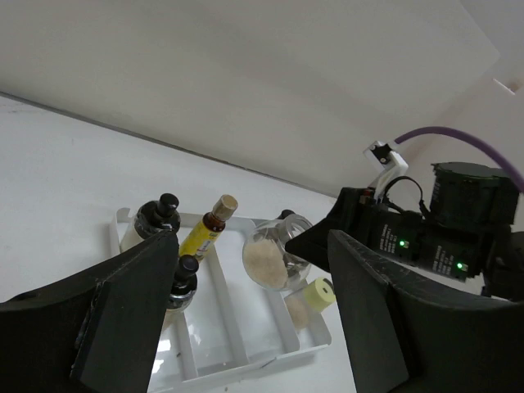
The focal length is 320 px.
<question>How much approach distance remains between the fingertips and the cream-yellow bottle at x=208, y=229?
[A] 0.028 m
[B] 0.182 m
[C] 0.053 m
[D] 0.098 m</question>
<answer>B</answer>
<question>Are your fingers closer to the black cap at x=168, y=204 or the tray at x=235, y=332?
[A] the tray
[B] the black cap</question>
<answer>B</answer>
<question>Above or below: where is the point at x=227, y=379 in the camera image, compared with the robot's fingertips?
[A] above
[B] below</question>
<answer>B</answer>
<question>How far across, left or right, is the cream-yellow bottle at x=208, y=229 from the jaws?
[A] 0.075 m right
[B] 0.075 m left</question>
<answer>B</answer>
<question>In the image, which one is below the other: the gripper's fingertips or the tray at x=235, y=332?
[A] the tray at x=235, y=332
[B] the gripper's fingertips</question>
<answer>A</answer>
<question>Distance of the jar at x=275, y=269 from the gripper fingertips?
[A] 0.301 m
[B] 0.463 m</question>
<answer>A</answer>
